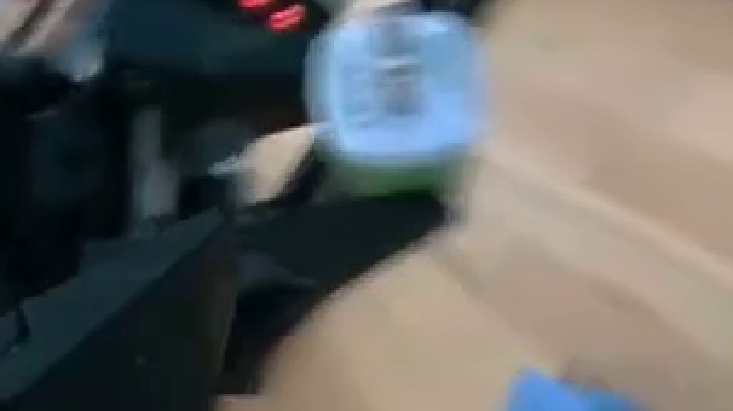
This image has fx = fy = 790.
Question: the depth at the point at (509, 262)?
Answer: 48.7 cm

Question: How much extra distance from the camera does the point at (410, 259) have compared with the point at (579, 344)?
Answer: 12.6 cm

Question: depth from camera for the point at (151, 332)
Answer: 8.4 cm

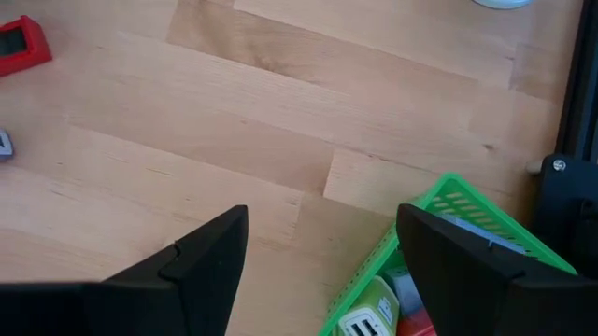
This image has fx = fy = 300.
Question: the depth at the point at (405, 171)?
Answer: 26.4 cm

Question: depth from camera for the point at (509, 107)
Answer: 27.3 cm

